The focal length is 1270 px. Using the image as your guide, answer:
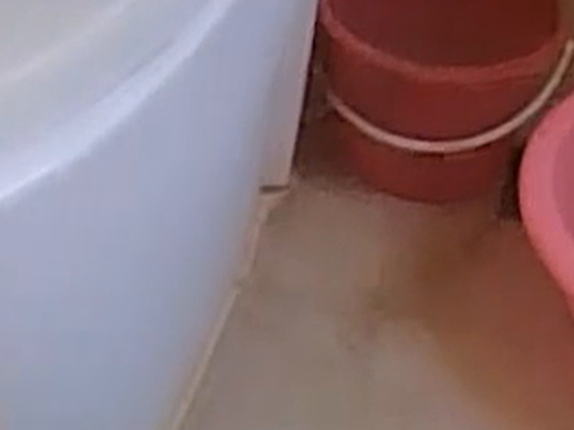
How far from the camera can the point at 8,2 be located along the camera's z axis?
0.532 meters

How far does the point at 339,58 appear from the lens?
1.027m

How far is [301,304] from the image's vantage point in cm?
103.8

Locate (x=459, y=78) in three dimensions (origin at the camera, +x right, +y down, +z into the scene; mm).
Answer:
(139, -110, 1012)

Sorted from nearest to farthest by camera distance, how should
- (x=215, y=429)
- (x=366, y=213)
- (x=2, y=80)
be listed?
(x=2, y=80)
(x=215, y=429)
(x=366, y=213)

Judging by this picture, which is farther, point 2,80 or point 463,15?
point 463,15

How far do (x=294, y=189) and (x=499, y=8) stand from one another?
0.247 metres

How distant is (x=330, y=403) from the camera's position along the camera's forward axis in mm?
956

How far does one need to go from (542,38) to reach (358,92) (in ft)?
0.513

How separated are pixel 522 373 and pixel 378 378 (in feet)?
0.360

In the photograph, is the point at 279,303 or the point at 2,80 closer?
the point at 2,80

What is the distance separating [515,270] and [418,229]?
103 mm

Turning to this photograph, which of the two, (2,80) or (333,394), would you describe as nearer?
(2,80)

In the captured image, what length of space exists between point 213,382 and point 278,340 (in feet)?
0.207

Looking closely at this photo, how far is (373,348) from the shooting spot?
99.7cm

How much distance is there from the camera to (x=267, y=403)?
0.967 m

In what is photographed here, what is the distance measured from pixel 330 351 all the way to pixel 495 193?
20.9 centimetres

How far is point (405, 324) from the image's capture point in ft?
3.316

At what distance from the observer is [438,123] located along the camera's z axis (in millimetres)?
1047

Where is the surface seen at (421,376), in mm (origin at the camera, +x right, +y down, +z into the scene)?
(103, 124, 965)

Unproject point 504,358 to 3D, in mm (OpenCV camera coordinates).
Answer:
(166, 110, 957)

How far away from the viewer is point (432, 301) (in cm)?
102.4

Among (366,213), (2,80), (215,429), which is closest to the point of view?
(2,80)
